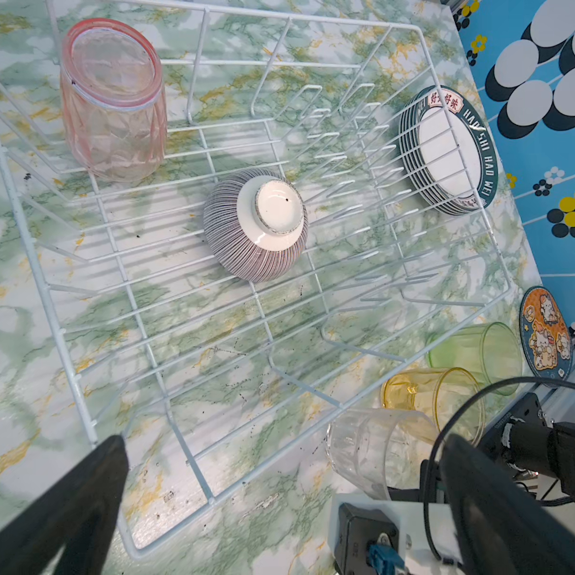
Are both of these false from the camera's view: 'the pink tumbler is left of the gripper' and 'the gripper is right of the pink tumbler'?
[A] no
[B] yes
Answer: A
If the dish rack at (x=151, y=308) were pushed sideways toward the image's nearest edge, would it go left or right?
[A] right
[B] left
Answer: B
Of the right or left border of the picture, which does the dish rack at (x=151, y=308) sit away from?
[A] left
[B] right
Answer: B
